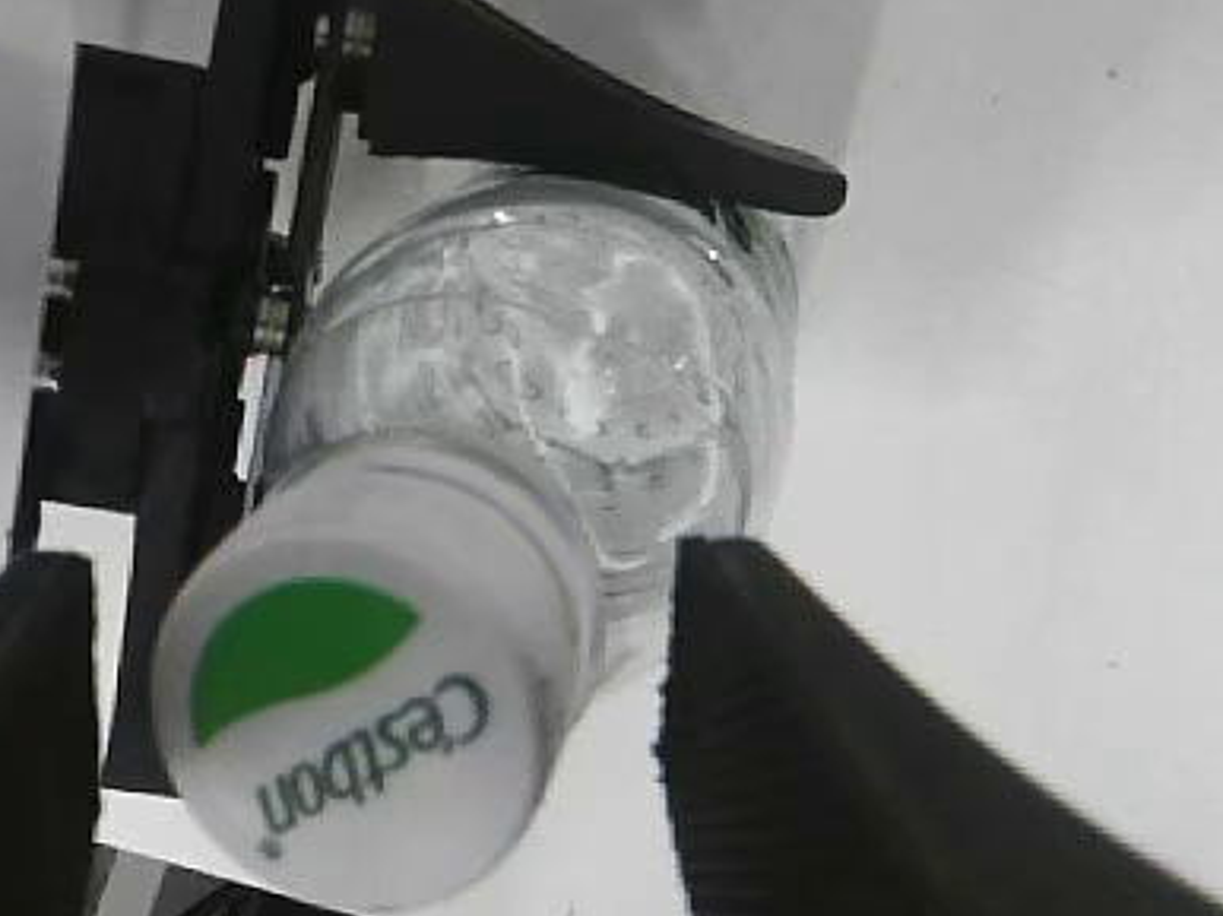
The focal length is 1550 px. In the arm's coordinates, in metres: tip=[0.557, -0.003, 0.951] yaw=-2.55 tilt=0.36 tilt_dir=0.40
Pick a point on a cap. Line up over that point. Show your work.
Cap: at (365, 695)
Where the gripper would land: (391, 651)
Error right in the picture ≈ -0.001 m
Error up in the picture ≈ -0.004 m
Picture right, in the arm's axes = (cos(yaw), sin(yaw)) = (cos(-2.55), sin(-2.55)) = (-0.830, -0.558)
Picture up, in the arm's axes = (-sin(yaw), cos(yaw)) = (0.558, -0.830)
Move = error right · picture right + error up · picture up = -0.001 · (-0.830, -0.558) + (-0.004) · (0.558, -0.830) = (-0.001, 0.004) m
Target = tip + move = (0.557, -0.003) + (-0.001, 0.004) = (0.556, 0.001) m
Distance to move = √((-0.001)² + 0.004²) = 0.004 m
Lined up before the move (within 0.02 m)? 0.004 < 0.02, so yes
